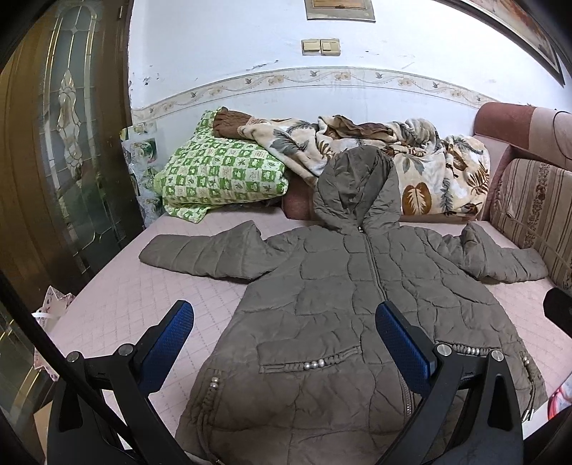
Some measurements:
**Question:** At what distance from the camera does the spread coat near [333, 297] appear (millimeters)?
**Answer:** 362 millimeters

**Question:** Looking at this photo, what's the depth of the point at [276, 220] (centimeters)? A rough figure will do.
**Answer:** 74 centimeters

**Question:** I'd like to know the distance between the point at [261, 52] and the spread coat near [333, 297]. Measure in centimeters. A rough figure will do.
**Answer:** 105 centimeters

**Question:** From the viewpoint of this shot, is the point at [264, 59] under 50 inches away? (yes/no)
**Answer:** yes

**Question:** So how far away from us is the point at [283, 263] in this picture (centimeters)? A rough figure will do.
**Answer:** 47 centimeters

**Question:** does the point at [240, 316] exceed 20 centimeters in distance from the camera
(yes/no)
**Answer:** yes

